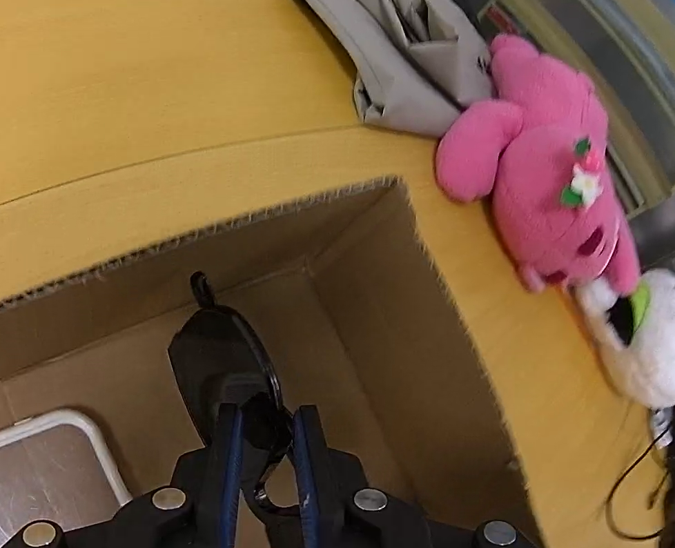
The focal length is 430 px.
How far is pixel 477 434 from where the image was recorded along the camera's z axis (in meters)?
0.17

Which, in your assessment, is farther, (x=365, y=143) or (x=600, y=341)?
(x=600, y=341)

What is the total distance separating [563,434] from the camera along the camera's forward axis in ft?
1.06

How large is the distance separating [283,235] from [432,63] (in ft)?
0.95

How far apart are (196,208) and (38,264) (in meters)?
0.09

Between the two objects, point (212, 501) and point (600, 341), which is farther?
point (600, 341)

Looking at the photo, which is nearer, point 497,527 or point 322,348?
point 497,527

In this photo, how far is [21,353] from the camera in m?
0.12

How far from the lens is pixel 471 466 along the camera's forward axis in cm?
17.8

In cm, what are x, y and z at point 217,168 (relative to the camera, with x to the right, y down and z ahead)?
(-7.1, -6.5, 24.4)

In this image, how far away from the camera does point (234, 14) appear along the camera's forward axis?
0.33 m

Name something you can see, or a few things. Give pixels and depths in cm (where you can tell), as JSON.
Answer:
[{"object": "dark lens", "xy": [218, 361], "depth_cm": 12.0}, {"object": "grey folded bag", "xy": [395, 36], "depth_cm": 36.9}, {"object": "pink plush", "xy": [546, 174], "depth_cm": 30.0}, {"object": "panda plush", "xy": [664, 341]}]

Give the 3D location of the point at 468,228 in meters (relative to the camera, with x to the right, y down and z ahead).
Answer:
(0.113, -0.039, 0.351)

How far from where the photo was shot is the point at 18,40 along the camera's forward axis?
20.6 centimetres

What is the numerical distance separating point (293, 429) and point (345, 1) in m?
0.42

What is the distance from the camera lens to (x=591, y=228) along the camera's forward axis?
29.2 cm

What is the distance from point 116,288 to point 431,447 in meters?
0.16

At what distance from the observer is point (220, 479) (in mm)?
76
